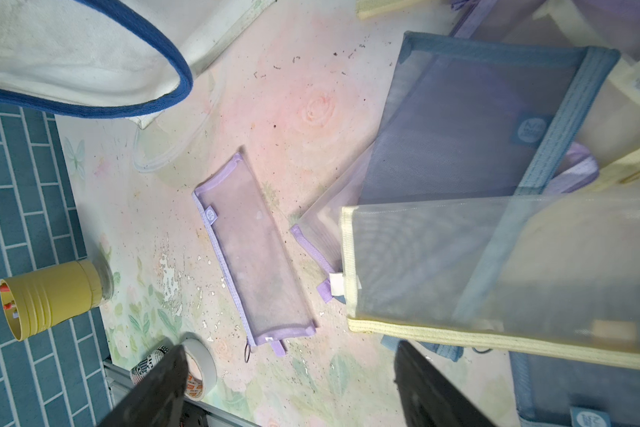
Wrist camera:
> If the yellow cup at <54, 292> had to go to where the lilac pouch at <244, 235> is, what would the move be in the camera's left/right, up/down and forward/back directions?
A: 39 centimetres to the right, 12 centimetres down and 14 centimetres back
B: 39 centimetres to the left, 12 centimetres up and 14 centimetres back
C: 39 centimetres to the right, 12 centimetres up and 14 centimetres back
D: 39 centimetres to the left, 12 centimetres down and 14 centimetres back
C
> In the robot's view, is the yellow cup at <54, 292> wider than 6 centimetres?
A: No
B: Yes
B
